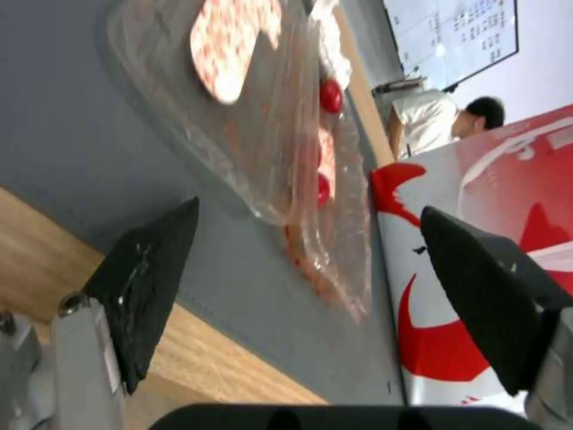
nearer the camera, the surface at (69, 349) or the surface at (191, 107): The surface at (69, 349).
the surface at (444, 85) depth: 307cm.
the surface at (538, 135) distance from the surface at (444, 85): 324cm.
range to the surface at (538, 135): 33cm.
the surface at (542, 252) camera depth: 29cm.
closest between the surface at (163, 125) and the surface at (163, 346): The surface at (163, 346).
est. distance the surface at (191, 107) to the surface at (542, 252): 34cm.
